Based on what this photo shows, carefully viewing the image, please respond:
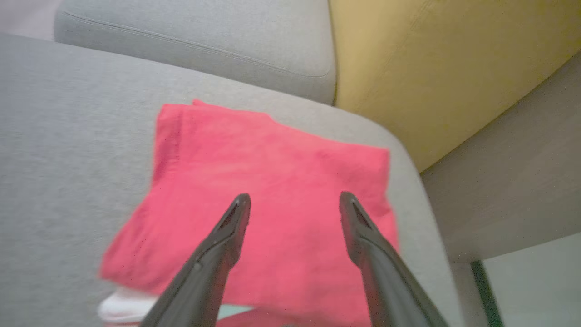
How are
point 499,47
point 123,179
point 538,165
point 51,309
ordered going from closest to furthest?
point 51,309 < point 123,179 < point 499,47 < point 538,165

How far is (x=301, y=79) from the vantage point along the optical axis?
43.4cm

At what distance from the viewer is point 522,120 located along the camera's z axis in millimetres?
410

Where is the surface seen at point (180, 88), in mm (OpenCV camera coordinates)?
(-137, -116, 275)

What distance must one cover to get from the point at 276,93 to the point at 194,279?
318 mm

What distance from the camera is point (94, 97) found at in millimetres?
230

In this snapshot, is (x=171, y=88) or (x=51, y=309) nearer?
(x=51, y=309)

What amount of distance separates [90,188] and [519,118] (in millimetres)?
664

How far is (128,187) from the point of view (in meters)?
0.182

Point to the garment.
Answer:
(281,168)

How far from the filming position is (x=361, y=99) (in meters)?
0.431

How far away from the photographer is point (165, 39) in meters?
0.389

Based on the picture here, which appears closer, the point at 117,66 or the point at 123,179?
the point at 123,179

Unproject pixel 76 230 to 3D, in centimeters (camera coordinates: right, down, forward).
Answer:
(-15.5, 3.6, 15.6)

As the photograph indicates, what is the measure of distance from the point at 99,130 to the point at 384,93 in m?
0.432

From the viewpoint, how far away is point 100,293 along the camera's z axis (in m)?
0.141

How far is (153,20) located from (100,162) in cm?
35.2

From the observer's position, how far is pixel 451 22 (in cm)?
30.7
